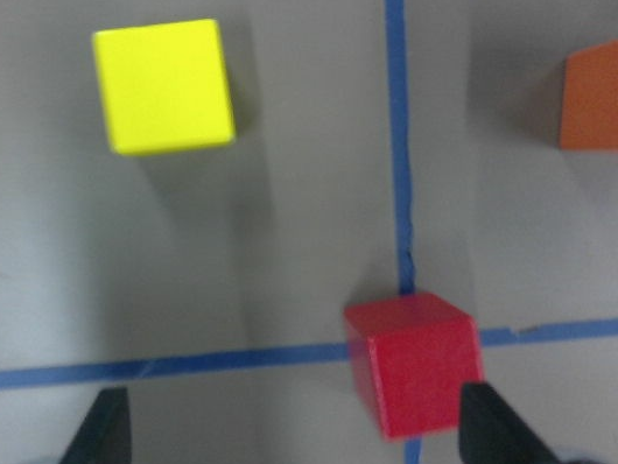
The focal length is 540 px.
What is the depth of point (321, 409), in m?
0.283
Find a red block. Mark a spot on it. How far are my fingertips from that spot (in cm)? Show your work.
Where the fingertips would meet: at (289, 396), depth ~ 16.0 cm
Red block: at (414, 346), depth ~ 23.3 cm
Ahead = object depth - fingertip depth = 23.3 - 16.0 = 7.3 cm
Right of the fingertips ~ 5.9 cm
Down from the fingertips ~ 0.5 cm
Total distance = sqrt(ahead**2 + right**2 + down**2) = sqrt(7.3**2 + 5.9**2 + 0.5**2) = 9.4 cm
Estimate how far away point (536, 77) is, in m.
0.274
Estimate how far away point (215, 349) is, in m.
0.277
